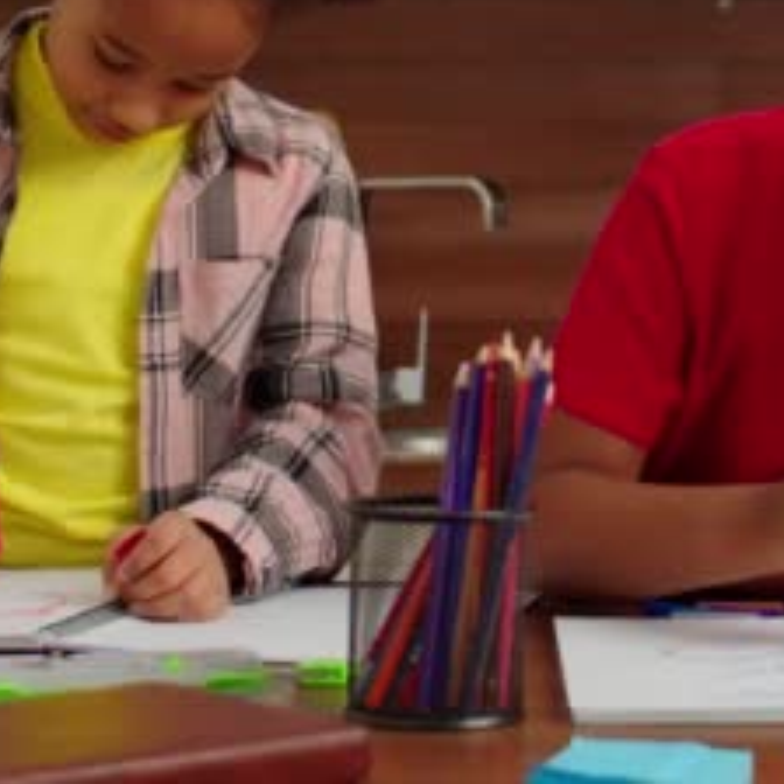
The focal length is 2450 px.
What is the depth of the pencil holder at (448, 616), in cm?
93.4
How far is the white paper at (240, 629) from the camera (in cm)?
115.0
